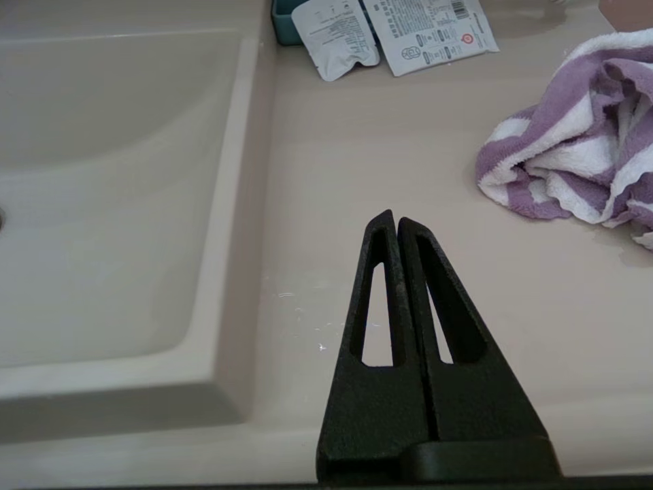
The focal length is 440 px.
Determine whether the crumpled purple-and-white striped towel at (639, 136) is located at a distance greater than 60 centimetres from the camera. no
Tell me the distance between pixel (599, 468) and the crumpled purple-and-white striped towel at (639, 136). They're about 20.4 centimetres apart.
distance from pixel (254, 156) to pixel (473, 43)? About 25.1 centimetres apart.
